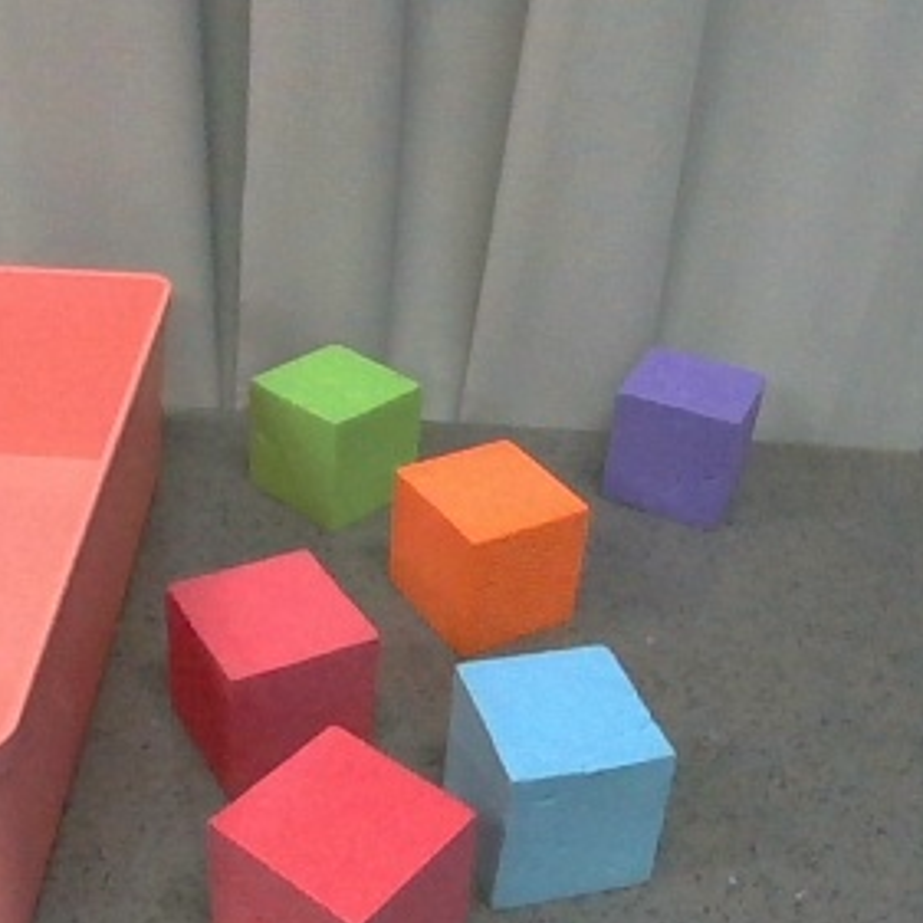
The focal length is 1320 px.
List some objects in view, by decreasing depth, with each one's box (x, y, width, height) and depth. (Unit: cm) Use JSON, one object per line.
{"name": "purple cube", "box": [604, 348, 161, 181], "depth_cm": 63.5}
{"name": "green cube", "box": [250, 345, 170, 184], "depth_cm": 60.2}
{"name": "orange cube", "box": [391, 440, 200, 217], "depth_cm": 53.1}
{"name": "pink cube", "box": [168, 552, 213, 246], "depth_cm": 46.4}
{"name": "light blue cube", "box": [443, 647, 234, 260], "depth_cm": 41.8}

